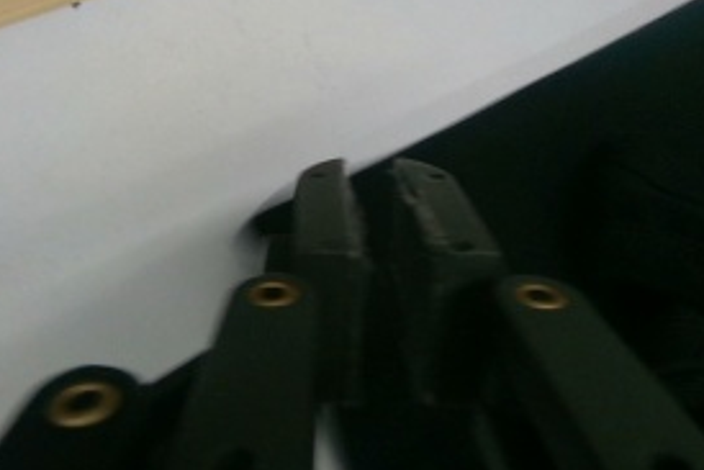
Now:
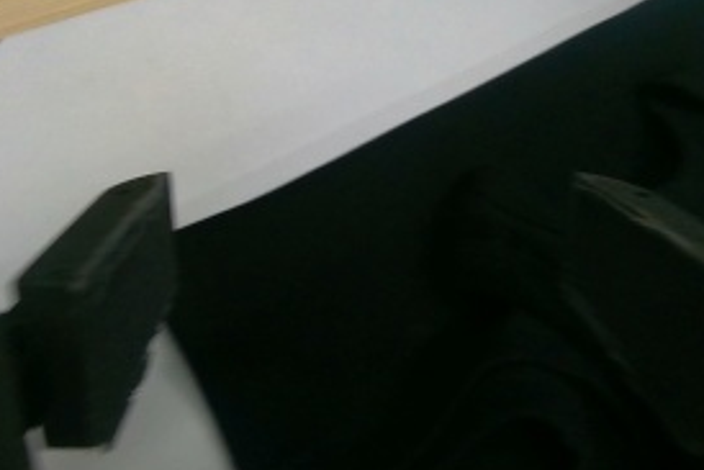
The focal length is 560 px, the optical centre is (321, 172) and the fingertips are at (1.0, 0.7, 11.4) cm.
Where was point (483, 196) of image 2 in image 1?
[622, 170]
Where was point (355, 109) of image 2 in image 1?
[464, 72]
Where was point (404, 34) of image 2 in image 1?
out of view
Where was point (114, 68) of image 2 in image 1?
[199, 29]
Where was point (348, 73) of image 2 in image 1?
[453, 33]
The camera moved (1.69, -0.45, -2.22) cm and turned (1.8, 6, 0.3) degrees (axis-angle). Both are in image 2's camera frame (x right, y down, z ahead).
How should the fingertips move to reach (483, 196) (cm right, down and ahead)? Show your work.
Match in image 1: (622, 170)
Lens distortion: small
Corrected for the turn = (622, 170) rotated by (-1.8, -6, -0.3) degrees = (550, 186)
Shift in x = 550 - 483 = 67 px
Pixels from centre = 550 - 321 = 229 px
Depth = (focal length × move right - pixels from centre × move ahead) / shift = (560 × 1.69 - 229 × (-2.22)) / 67 = (946.4 - (-508.38)) / 67 = 1454.78 / 67 = 21.7 cm
Right of the camera = (x - centre x) × depth / focal length = (483 - 321) × 21.7 / 560 = 6.3 cm
Down from the camera = (y - centre y) × depth / focal length = (196 - 172) × 21.7 / 560 = 0.9 cm
Offset = (right, down, depth) - fingertips = (6.3, 0.9, 21.7) - (1.0, 0.7, 11.4) = (5.3, 0.2, 10.3) cm
Would closing now pinch that exact spot? no
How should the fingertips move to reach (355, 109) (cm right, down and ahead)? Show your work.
Match in image 1: (464, 72)
Lens distortion: small
Corrected for the turn = (464, 72) rotated by (-1.8, -6, -0.3) degrees = (402, 91)
Shift in x = 402 - 355 = 47 px
Pixels from centre = 402 - 321 = 81 px
Depth = (focal length × move right - pixels from centre × move ahead) / shift = (560 × 1.69 - 81 × (-2.22)) / 47 = (946.4 - (-179.82)) / 47 = 1126.22 / 47 = 24.0 cm
Right of the camera = (x - centre x) × depth / focal length = (355 - 321) × 24.0 / 560 = 1.5 cm
Down from the camera = (y - centre y) × depth / focal length = (109 - 172) × 24.0 / 560 = -2.7 cm
Offset = (right, down, depth) - fingertips = (1.5, -2.7, 24.0) - (1.0, 0.7, 11.4) = (0.5, -3.4, 12.6) cm
Would closing now pinch that exact spot? no
